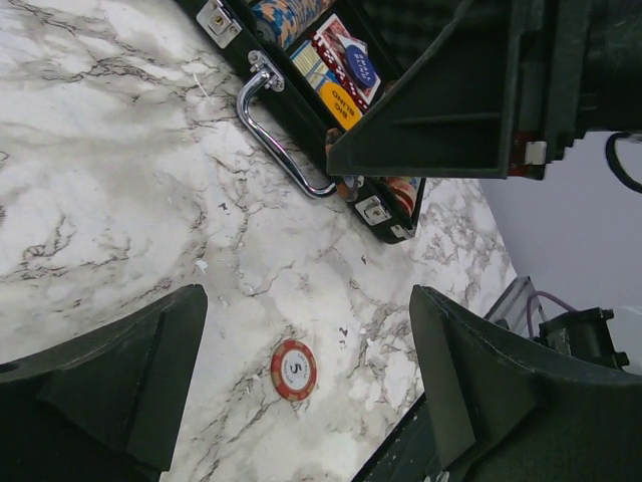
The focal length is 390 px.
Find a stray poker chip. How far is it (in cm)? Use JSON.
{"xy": [293, 369], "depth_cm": 26.4}
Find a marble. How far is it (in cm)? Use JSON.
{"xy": [138, 193], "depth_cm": 22.4}
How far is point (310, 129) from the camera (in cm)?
32.7
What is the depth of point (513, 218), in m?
0.724
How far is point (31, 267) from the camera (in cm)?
17.5
